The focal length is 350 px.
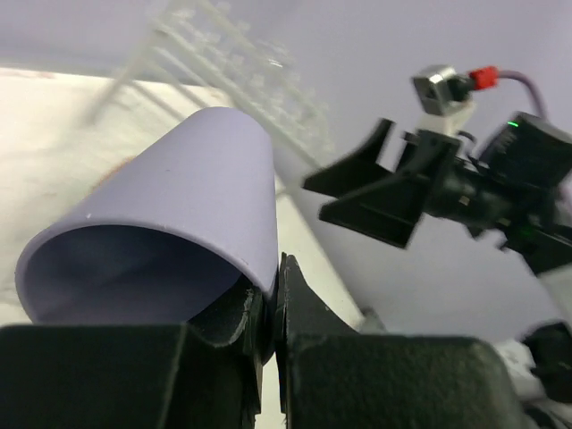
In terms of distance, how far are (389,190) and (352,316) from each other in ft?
2.028

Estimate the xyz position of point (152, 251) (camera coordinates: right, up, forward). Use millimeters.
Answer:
(-69, -17, 172)

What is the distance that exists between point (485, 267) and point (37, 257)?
847mm

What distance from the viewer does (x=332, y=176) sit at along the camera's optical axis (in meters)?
0.391

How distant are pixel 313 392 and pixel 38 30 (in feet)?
2.265

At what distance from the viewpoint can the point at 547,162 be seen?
0.316 metres

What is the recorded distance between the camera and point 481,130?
0.706 m

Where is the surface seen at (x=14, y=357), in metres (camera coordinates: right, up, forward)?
(-0.030, -0.015, 0.037)

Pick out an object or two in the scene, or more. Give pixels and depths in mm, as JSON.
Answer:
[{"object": "cup", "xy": [179, 197], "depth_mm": 115}]

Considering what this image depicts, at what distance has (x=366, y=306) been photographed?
37.18 inches

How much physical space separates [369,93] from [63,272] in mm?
782

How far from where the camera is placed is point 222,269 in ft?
0.575

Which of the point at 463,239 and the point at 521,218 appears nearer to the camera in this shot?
the point at 521,218

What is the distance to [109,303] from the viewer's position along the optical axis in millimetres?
147

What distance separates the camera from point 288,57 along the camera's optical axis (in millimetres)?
872

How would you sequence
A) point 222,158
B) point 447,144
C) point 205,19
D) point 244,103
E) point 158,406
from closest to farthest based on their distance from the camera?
point 158,406 → point 222,158 → point 447,144 → point 244,103 → point 205,19

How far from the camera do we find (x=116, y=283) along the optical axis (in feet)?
0.502

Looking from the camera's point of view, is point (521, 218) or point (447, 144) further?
point (521, 218)
